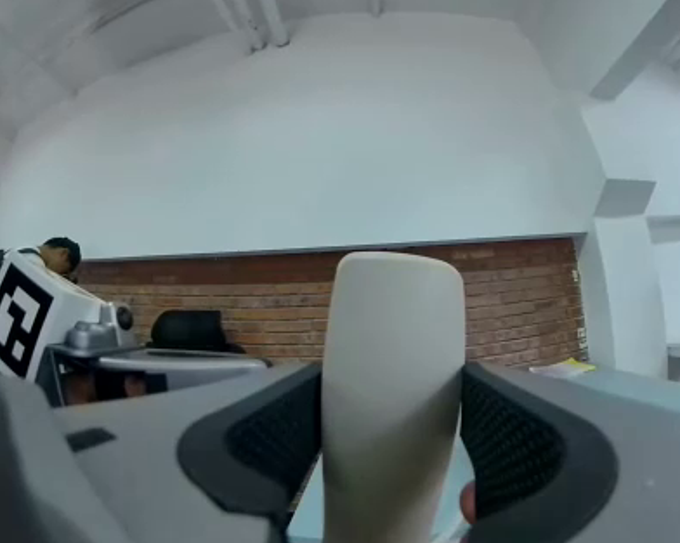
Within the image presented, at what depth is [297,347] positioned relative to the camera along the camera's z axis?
125.6cm

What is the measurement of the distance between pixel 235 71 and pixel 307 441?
6.494 ft

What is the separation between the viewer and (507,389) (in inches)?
2.43

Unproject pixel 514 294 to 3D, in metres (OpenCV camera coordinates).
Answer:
(0.843, 0.132, 1.103)

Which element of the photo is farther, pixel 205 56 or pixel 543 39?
pixel 205 56

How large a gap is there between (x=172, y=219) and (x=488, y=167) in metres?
1.633

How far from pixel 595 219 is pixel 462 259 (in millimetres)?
728

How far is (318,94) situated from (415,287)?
5.002 feet

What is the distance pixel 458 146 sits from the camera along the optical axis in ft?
3.591

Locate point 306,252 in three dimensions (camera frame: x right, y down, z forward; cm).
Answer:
(-15.8, -8.7, 122.9)

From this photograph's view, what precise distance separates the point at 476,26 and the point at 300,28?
123.8 cm

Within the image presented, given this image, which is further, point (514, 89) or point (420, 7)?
point (420, 7)

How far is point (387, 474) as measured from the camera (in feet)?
0.271

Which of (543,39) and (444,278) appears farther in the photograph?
(543,39)

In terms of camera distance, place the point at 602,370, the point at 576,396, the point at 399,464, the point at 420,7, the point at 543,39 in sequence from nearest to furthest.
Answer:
the point at 576,396 < the point at 399,464 < the point at 602,370 < the point at 543,39 < the point at 420,7

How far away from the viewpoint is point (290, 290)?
4.261 feet

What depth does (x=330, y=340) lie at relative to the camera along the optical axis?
0.098m

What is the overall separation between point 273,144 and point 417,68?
93.1 centimetres

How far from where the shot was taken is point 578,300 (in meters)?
1.025

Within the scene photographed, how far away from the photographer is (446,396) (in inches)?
3.37

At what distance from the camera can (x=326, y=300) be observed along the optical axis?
126.1 cm

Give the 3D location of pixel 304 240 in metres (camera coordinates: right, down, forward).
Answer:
(-0.158, -0.136, 1.163)

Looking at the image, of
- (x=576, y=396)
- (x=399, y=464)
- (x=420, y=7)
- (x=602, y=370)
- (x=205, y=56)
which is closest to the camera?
(x=576, y=396)
